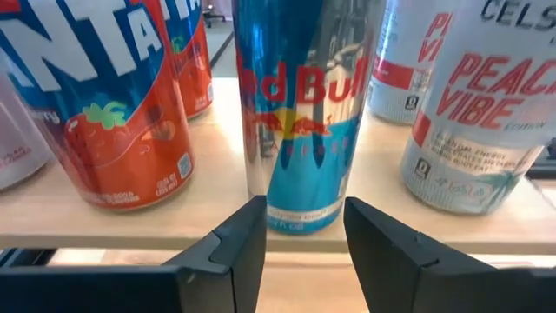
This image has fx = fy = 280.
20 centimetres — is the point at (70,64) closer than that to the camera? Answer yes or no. yes
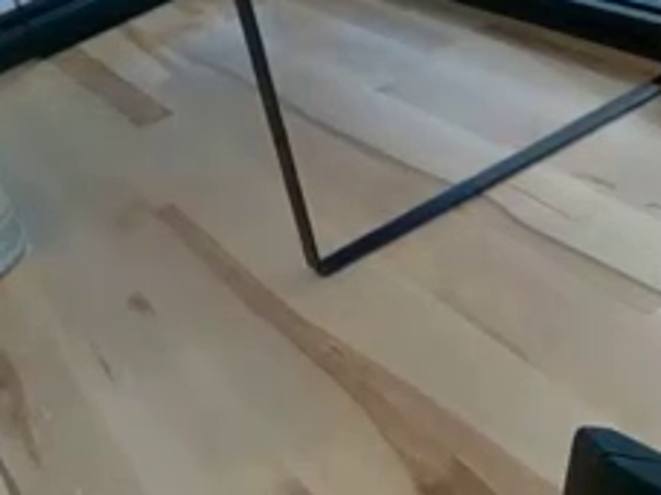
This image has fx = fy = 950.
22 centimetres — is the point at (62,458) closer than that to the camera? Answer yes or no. no
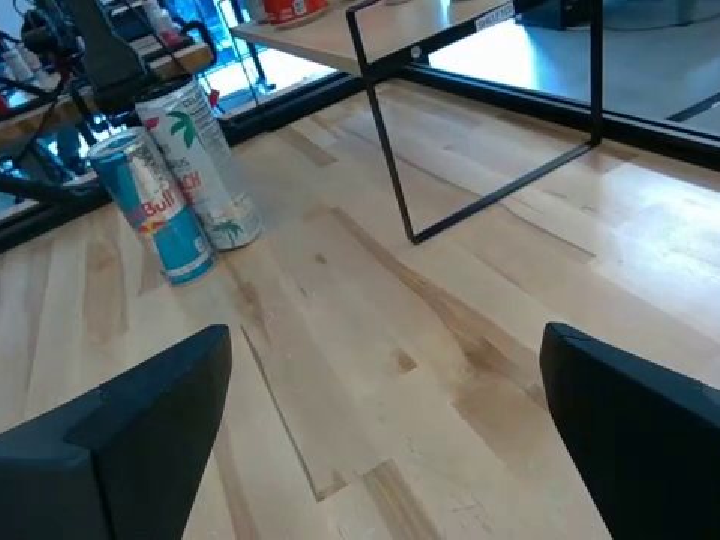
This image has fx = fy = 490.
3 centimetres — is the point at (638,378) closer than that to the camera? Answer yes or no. no
